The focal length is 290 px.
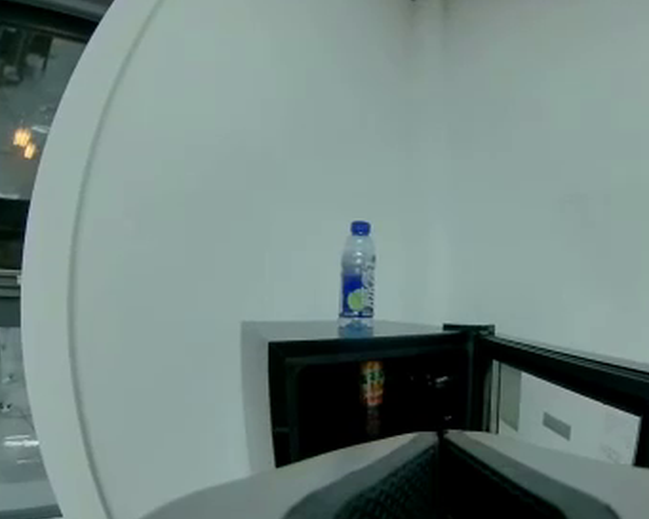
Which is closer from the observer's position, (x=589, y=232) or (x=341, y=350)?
(x=341, y=350)

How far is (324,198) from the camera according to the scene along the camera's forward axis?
84.6 cm

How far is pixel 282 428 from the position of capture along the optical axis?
0.333 metres

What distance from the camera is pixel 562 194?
0.627 m

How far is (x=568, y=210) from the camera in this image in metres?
0.610

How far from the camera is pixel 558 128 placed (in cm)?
64.6

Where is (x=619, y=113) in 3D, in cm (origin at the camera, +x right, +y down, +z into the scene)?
(78.9, -46.8, 49.0)

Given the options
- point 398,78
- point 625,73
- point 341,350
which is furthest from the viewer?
point 398,78

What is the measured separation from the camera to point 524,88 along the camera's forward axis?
749 mm

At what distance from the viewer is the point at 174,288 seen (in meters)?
0.618

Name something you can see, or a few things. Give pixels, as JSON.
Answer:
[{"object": "fridge", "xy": [318, 402]}]

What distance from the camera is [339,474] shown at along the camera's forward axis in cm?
7.5

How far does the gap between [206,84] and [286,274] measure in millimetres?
505

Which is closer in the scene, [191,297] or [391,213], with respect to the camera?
[191,297]

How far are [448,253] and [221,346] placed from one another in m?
0.743

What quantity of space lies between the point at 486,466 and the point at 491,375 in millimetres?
442

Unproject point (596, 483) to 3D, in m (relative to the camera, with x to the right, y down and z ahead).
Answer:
(0.061, 0.056, 0.036)

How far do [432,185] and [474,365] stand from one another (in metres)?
0.700
